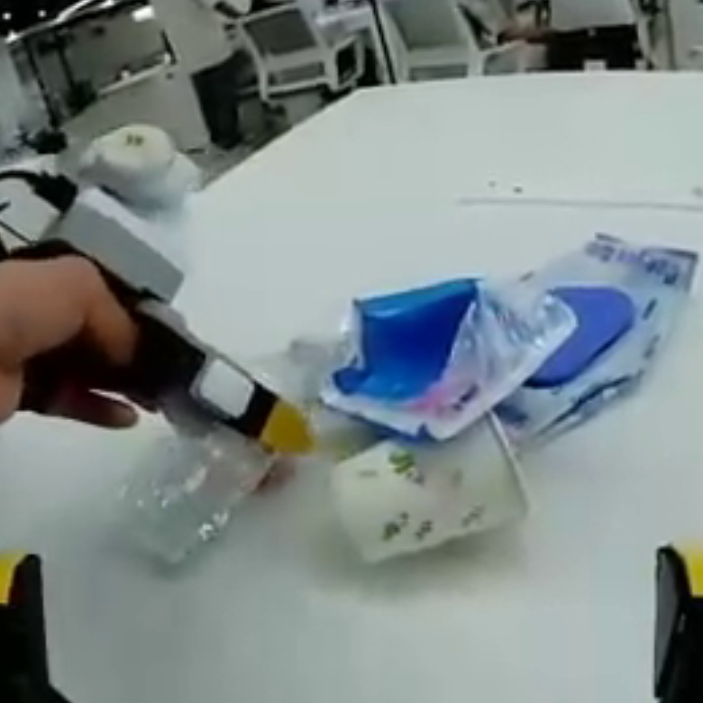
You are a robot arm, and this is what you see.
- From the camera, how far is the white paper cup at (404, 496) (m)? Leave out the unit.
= 0.240
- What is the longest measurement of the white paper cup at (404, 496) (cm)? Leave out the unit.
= 8.2
